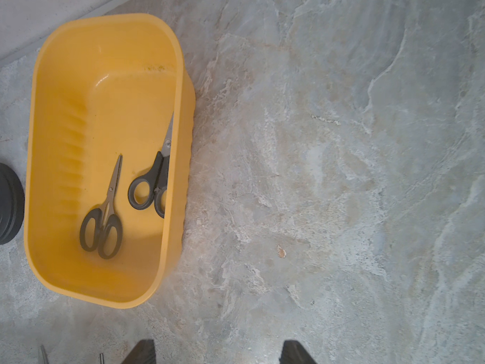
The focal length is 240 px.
> In the camera image, which side of the scissors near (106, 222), right or left, is the one nearer the gripper?
right
> Would a leftward sideways sweep of the gripper, in the camera's view, be the direction that could clip the scissors?
yes
